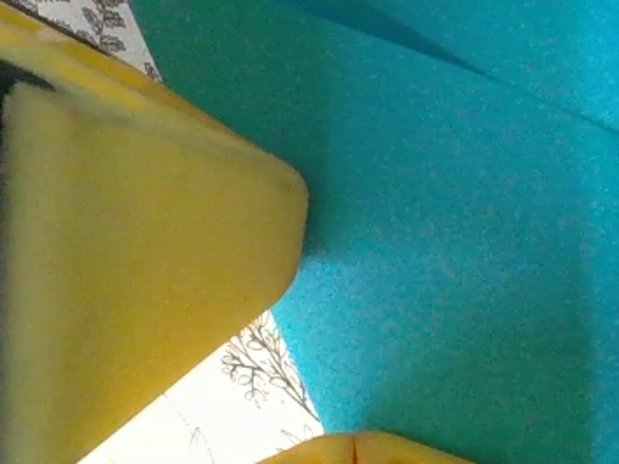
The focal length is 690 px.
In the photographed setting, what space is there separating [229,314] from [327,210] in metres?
0.02

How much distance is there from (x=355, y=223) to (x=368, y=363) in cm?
1.9

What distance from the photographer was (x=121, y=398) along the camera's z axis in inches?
2.54

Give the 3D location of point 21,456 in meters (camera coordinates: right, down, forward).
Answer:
(-0.024, 0.019, 0.059)

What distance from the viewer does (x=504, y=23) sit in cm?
6.7

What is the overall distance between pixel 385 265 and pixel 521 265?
0.02 m

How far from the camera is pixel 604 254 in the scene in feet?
0.21

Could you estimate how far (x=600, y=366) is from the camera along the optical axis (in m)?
0.07

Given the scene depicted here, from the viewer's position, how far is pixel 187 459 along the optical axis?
0.12 meters

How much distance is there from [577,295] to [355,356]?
0.03 m

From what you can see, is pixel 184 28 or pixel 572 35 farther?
pixel 184 28

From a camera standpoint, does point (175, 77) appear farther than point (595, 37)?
Yes

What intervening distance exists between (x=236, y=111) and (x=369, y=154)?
0.02 metres

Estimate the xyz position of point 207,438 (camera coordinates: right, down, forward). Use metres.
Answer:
(-0.017, 0.035, 0.120)

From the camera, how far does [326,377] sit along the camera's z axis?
93mm

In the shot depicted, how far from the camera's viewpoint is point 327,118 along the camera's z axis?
8.1 cm

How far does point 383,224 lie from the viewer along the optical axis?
0.263 ft

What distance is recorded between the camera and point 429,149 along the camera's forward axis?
7.4cm

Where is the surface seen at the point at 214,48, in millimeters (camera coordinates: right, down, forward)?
(-13, -24, 91)

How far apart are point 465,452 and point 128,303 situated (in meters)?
0.04

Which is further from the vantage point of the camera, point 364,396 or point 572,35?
point 364,396
